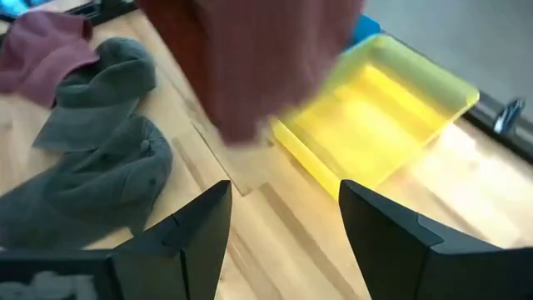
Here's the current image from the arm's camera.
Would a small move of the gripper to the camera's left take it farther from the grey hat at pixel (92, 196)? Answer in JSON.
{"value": "no"}

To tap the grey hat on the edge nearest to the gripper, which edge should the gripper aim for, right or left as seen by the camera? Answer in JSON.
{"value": "right"}

